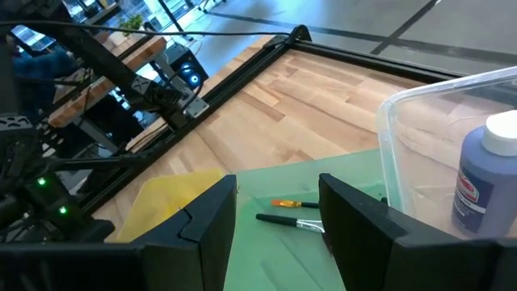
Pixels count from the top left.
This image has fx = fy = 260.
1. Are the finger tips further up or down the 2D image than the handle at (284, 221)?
The finger tips are further up in the 2D image.
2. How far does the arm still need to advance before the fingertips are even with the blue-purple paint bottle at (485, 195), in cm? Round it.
9 centimetres forward.
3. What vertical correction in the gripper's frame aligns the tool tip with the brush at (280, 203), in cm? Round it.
Move 18 centimetres down.
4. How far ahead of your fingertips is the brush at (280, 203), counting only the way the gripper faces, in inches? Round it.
10 inches forward.
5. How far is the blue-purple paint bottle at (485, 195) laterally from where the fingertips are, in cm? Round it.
Close to 18 centimetres right.
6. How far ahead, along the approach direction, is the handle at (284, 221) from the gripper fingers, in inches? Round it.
Estimated 9 inches.
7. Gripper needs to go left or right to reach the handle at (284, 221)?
Looks like right.
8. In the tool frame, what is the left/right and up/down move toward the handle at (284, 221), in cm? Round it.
Go 3 centimetres right and 19 centimetres down.
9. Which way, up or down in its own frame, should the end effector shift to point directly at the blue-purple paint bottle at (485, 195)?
Move down.
